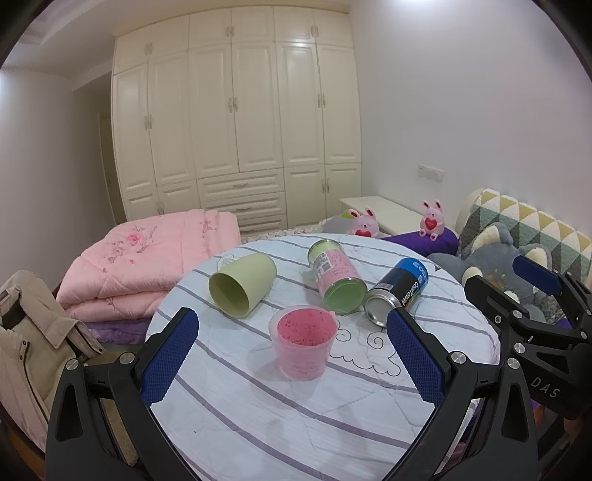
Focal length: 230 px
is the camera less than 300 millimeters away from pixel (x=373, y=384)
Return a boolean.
True
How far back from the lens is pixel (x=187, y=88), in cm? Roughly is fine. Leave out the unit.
148
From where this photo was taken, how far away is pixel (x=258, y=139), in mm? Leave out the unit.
1827
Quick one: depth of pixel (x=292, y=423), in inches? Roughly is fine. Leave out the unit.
7
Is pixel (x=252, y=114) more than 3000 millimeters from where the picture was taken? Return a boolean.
False
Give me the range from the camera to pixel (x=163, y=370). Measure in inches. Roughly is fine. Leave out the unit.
3
